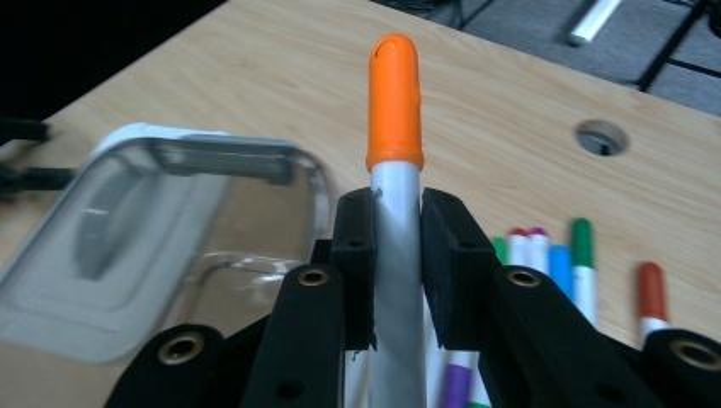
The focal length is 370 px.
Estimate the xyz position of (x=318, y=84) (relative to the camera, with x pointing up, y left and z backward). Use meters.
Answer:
(0.145, 0.050, -0.449)

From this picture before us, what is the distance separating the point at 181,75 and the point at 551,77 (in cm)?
45.9

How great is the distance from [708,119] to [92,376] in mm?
602

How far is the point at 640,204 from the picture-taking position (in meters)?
0.324

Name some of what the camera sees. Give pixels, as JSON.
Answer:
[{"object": "orange-capped marker", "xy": [395, 153]}]

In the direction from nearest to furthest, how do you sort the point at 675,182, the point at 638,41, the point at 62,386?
the point at 62,386 < the point at 675,182 < the point at 638,41

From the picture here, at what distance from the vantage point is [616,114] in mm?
381

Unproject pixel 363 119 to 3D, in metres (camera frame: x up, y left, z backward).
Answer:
(0.093, -0.003, -0.410)

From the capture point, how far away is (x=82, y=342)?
0.296 m

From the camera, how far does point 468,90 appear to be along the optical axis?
42.0cm

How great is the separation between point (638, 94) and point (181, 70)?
21.59 inches

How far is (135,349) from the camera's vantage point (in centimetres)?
28.9

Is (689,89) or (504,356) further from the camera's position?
(689,89)

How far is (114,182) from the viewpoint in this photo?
0.795 feet

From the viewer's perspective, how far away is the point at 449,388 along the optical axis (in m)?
0.249

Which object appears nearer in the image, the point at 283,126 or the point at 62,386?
the point at 62,386

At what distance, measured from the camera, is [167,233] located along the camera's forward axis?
34.5 centimetres

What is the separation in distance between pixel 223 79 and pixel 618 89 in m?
0.462
